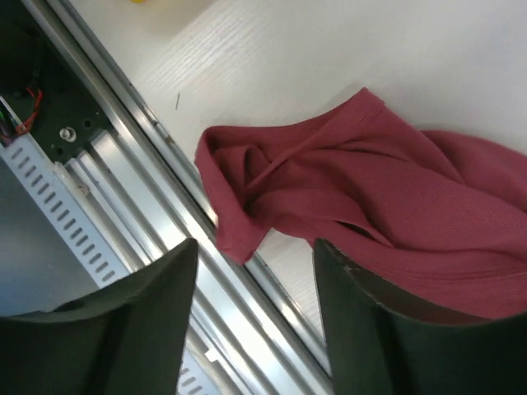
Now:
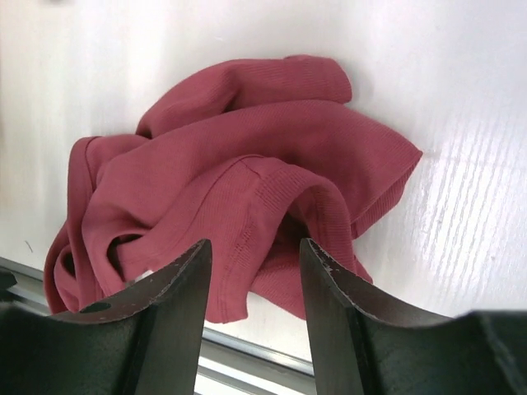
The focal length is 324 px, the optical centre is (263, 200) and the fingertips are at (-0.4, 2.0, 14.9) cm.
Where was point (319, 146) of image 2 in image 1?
out of view
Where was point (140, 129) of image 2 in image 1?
[443, 145]
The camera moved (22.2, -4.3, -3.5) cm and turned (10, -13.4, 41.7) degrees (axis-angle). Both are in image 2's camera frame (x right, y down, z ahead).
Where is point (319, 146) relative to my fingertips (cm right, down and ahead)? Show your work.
In image 1: out of view, so can't triangulate
Depth ≈ 20.1 cm
Right of the camera = (x − centre x) × depth / focal length = (319 − 263) × 20.1 / 324 = 3.5 cm
Down from the camera = (y − centre y) × depth / focal length = (146 − 200) × 20.1 / 324 = -3.4 cm
From the fingertips = (right, down, depth) − fingertips = (3.5, -3.4, 20.1) − (-0.4, 2.0, 14.9) = (3.9, -5.4, 5.2) cm
Would the fingertips close on that exact spot? no
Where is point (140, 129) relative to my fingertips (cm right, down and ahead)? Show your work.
In image 1: (443, 145)
Lens distortion: small
Corrected for the turn = (443, 145) rotated by (-10, 13.4, -41.7) degrees = (463, 50)
Disparity in x = 463 − 140 = 323 px
Pixels from centre = 463 − 263 = 200 px
Depth = (focal length × move right − pixels from centre × move ahead) / disparity = (324 × 22.2 − 200 × (-3.5)) / 323 = (7192.8 − (-700)) / 323 = 7892.8 / 323 = 24.4 cm
Right of the camera = (x − centre x) × depth / focal length = (140 − 263) × 24.4 / 324 = -9.3 cm
Down from the camera = (y − centre y) × depth / focal length = (129 − 200) × 24.4 / 324 = -5.3 cm
From the fingertips = (right, down, depth) − fingertips = (-9.3, -5.3, 24.4) − (-0.4, 2.0, 14.9) = (-8.9, -7.3, 9.5) cm
Would the fingertips close on that exact spot? no
